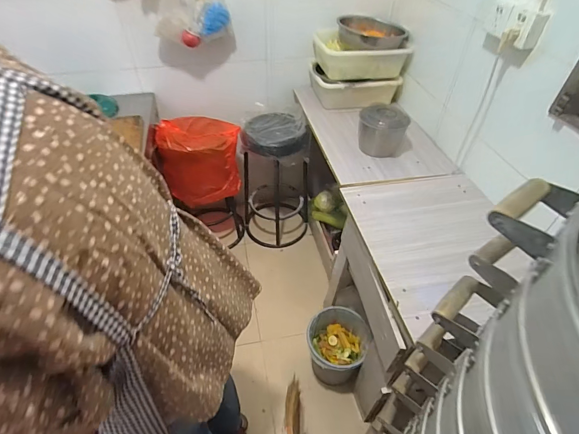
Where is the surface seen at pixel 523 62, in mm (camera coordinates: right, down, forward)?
(683, -453, 1013)

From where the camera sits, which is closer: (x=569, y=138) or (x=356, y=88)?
(x=569, y=138)

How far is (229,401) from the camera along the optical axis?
1.221 meters

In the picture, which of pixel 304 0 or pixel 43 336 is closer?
pixel 43 336

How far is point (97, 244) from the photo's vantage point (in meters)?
0.397

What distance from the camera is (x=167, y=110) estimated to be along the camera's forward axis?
1.765 m

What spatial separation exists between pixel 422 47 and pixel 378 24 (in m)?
0.262

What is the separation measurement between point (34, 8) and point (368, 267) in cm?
179.8

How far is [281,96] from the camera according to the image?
1.843 metres

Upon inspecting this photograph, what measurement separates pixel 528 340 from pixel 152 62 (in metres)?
1.758

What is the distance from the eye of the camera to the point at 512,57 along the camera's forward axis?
1043 millimetres

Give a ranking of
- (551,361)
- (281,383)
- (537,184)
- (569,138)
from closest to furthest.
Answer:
(551,361), (537,184), (569,138), (281,383)

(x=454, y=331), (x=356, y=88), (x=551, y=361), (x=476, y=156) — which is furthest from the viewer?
(x=356, y=88)

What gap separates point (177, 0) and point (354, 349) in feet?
5.191

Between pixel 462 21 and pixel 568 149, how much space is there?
0.626 meters

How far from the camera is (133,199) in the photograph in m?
0.466

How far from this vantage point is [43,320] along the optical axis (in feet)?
1.082

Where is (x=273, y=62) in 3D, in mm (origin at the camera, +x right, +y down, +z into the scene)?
(-81, -776, 1723)

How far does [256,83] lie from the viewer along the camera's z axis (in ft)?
5.812

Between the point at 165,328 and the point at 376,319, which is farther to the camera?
the point at 376,319

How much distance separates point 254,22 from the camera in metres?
1.581

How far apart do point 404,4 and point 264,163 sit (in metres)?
0.966

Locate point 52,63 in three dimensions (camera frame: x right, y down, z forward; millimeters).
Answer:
(-1150, -745, 1650)
